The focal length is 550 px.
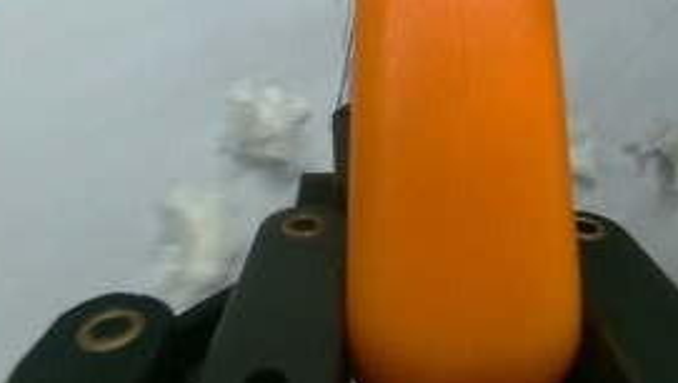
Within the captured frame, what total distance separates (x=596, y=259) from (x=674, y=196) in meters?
0.208

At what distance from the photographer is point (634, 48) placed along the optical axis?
1.059 ft

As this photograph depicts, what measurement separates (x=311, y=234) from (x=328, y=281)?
0.043 feet

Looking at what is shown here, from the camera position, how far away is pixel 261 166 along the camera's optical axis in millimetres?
243

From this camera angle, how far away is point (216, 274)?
0.654 feet

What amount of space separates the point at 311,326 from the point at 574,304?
32 mm

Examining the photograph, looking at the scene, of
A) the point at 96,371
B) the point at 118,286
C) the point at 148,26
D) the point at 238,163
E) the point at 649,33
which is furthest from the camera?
the point at 649,33

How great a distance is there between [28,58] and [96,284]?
0.140 m

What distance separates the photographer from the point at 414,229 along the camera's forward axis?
0.067 m

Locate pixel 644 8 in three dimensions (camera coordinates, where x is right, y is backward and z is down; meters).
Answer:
(0.208, -0.356, -0.125)

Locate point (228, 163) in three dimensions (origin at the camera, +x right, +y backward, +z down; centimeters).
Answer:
(-4.8, -24.2, -1.2)

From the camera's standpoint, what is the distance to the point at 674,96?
29.5 centimetres

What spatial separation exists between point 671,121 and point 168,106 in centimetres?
26.0

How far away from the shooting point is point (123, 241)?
8.46 inches

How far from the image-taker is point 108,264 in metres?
0.208

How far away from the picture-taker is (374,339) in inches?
2.57

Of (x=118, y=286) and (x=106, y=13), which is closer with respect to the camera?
(x=118, y=286)

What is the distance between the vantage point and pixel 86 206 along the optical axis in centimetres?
22.4

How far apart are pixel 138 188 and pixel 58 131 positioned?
0.170ft

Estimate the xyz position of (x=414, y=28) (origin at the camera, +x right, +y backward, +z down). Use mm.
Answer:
(11, -75, -23)

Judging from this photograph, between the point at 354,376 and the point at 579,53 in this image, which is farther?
the point at 579,53

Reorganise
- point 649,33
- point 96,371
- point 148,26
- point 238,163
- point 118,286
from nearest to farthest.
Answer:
point 96,371 → point 118,286 → point 238,163 → point 148,26 → point 649,33

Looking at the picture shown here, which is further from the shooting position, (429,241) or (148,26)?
(148,26)
